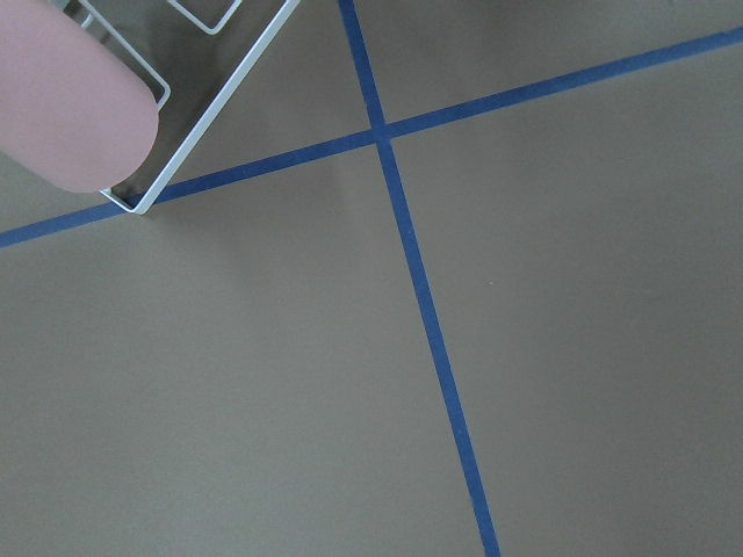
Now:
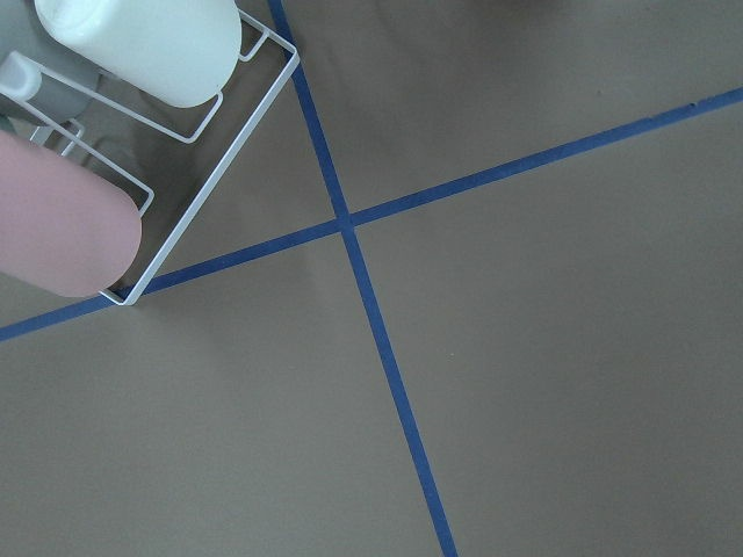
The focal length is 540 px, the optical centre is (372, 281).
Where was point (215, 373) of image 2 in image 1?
[232, 292]
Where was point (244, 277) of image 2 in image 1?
[267, 189]
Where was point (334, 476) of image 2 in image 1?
[357, 408]
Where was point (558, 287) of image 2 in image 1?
[612, 215]
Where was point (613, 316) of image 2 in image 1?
[669, 249]
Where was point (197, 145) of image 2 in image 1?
[220, 39]
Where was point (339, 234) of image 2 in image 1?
[374, 146]
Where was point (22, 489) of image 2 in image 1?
[18, 408]
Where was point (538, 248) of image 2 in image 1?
[592, 172]
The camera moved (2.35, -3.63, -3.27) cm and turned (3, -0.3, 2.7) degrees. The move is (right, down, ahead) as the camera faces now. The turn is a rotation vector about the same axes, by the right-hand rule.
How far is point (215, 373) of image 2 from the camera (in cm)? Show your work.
Same point in image 1: (232, 292)
Lens distortion: small
With the camera's turn undone = (232, 292) rotated by (-3, 0.3, -2.7) degrees = (236, 327)
Shift in y = 327 - 373 = -46 px
Pixels from centre = 327 - 281 = 46 px
Depth = (focal length * move down - pixels from centre * move ahead) / shift = (540 * (-3.63) - 46 * (-3.27)) / (-46) = (-1960.2 - (-150.42)) / (-46) = -1809.78 / (-46) = 39.3 cm
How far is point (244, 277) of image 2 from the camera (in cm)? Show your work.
Same point in image 1: (267, 189)
Lens distortion: small
With the camera's turn undone = (267, 189) rotated by (-3, 0.3, -2.7) degrees = (267, 223)
Shift in y = 223 - 277 = -54 px
Pixels from centre = 223 - 281 = -58 px
Depth = (focal length * move down - pixels from centre * move ahead) / shift = (540 * (-3.63) - (-58) * (-3.27)) / (-54) = (-1960.2 - 189.66) / (-54) = -2149.86 / (-54) = 39.8 cm
